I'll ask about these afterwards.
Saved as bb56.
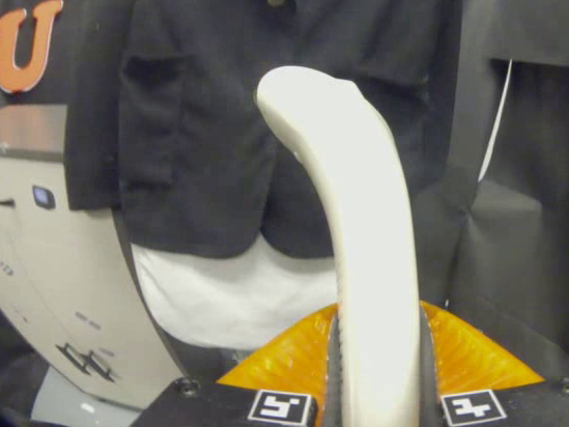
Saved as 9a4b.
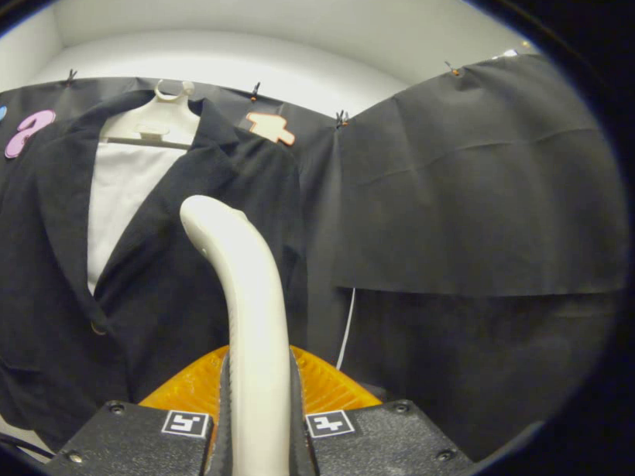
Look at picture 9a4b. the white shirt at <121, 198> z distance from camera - 19.7 centimeters
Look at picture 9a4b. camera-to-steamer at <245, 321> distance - 10.4 centimeters
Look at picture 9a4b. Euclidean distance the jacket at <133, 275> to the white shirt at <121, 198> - 9.6 centimeters
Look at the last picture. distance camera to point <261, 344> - 9.8 centimeters
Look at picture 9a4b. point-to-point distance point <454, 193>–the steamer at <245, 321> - 57.6 centimeters
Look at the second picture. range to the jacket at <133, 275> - 18.7 centimeters
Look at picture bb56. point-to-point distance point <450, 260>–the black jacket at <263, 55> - 97.7 centimeters
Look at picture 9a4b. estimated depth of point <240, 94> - 79.9 centimeters
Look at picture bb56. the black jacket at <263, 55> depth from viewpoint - 30.8 centimeters
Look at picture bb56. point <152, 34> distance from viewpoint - 28.2 centimeters
